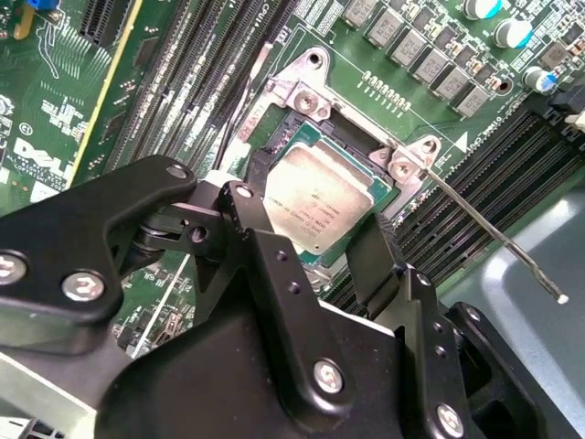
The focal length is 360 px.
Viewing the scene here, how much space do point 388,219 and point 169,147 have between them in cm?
9.6

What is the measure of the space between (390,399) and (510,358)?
0.05 meters

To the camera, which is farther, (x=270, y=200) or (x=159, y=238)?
(x=270, y=200)

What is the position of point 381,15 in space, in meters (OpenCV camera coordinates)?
(0.029, -0.064, 0.115)

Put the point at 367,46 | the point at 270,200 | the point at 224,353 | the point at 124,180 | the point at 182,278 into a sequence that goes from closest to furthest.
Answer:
the point at 224,353 → the point at 124,180 → the point at 367,46 → the point at 270,200 → the point at 182,278

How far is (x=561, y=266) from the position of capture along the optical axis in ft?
0.48

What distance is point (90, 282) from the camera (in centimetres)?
6.2

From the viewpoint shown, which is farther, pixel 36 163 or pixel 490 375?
pixel 36 163

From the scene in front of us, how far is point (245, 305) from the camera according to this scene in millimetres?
80

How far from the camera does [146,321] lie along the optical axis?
0.20m

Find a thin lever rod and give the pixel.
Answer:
[493, 235]

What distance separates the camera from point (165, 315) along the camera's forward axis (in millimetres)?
200

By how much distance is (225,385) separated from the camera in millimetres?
61

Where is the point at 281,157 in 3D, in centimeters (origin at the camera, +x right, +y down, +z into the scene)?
(-0.4, -2.3, 14.1)

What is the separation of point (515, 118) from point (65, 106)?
17.3cm

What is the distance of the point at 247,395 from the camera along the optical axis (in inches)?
2.41

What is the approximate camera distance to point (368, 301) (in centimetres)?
13.1

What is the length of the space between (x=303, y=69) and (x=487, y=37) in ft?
0.21
